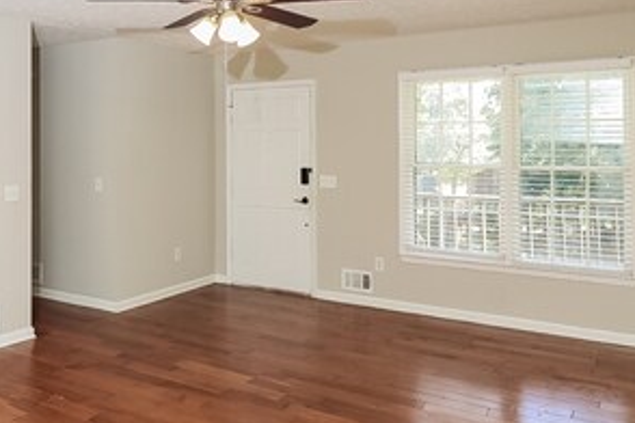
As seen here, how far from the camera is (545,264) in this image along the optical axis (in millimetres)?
5572

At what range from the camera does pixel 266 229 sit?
6.65 m

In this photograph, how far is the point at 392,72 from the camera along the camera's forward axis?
5.96 meters

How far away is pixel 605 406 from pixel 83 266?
411 cm

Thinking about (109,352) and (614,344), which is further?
(614,344)

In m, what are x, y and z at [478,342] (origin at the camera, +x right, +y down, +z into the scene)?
(1.15, 0.96, 5.27)

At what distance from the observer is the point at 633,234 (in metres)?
5.30

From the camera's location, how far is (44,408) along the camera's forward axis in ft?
11.6

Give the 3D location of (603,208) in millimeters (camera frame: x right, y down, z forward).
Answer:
(2080, -40, 5387)

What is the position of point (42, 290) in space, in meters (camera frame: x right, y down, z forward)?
(-2.66, 0.77, 6.05)

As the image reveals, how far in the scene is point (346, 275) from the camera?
20.7 ft

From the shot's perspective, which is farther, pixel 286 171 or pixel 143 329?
pixel 286 171

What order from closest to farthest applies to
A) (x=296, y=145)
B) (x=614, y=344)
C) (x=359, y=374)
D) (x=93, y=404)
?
1. (x=93, y=404)
2. (x=359, y=374)
3. (x=614, y=344)
4. (x=296, y=145)

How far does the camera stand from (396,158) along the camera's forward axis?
600 cm

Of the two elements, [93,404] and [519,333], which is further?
[519,333]

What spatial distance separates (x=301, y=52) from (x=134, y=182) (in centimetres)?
201

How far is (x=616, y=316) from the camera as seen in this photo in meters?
5.41

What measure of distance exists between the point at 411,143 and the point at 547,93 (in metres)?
1.13

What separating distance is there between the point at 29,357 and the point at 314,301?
2771 millimetres

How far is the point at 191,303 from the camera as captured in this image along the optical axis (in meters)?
6.07

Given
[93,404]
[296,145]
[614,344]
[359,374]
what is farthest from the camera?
[296,145]

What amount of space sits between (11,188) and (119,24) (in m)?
1.52

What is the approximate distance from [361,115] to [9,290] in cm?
339
